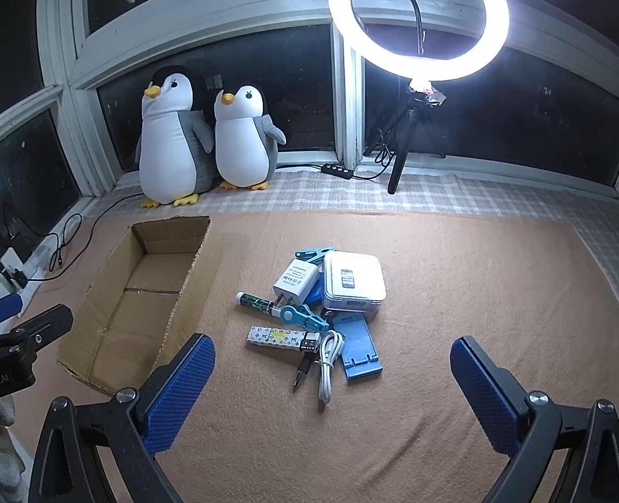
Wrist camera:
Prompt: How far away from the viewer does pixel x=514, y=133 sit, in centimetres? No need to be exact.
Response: Approx. 48 cm.

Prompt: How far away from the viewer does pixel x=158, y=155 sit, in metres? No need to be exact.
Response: Approx. 0.49 m.

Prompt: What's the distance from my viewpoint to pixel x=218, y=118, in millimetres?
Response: Approx. 477 mm.

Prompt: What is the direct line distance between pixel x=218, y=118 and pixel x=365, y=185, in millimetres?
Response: Approx. 317 mm.

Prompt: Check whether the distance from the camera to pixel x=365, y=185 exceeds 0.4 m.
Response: Yep.

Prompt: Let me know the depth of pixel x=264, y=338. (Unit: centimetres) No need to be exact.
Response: Approx. 29 cm.

